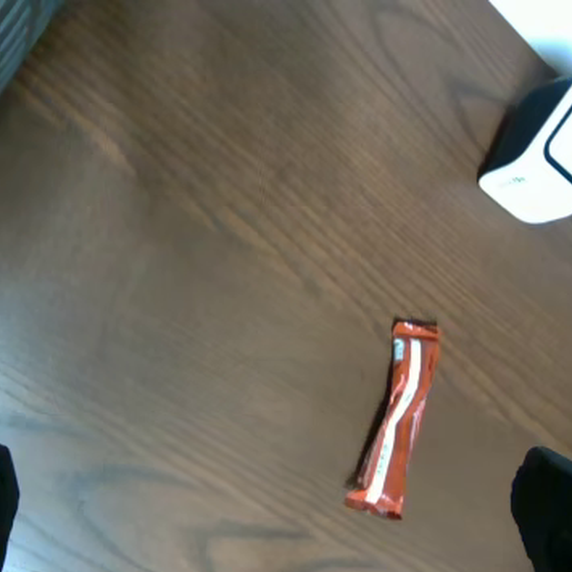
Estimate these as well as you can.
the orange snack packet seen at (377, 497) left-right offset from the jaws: 10.0 centimeters to the right
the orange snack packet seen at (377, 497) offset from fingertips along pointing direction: 25.7 centimeters
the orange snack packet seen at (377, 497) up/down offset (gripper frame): 28.8 centimeters down
